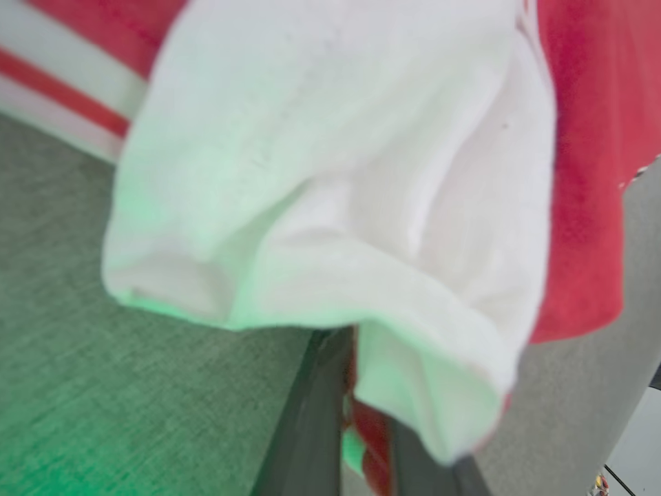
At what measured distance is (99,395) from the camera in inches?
3.26

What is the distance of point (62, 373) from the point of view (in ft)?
0.257

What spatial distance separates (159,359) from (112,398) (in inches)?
0.51

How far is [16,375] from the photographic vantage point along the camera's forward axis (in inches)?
2.94

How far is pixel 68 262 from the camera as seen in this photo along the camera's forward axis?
7.8 centimetres

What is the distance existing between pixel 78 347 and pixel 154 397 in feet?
0.069

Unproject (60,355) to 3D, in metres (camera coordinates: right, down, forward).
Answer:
(-0.059, 0.023, 0.078)

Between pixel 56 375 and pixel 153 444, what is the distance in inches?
1.08

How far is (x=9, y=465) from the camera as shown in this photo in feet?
0.245

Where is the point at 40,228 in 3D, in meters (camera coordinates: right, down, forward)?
(-0.062, -0.004, 0.076)

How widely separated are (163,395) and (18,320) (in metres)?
0.035

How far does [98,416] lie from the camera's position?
0.271 ft

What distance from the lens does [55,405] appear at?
78 millimetres

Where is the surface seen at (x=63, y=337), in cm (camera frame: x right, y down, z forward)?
(-5.8, 1.9, 7.8)

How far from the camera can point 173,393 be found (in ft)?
0.290

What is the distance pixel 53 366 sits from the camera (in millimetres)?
78
